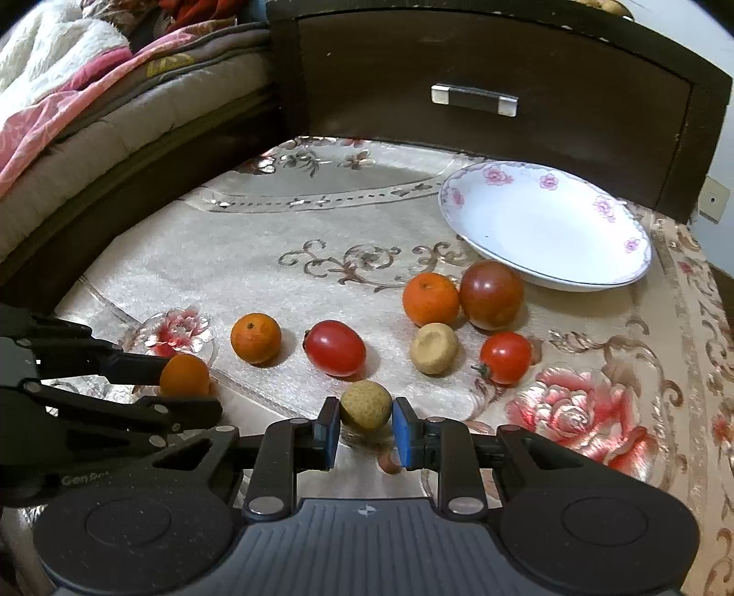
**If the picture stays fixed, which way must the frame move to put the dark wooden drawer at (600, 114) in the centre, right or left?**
Right.

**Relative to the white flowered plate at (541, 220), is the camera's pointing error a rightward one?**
No.

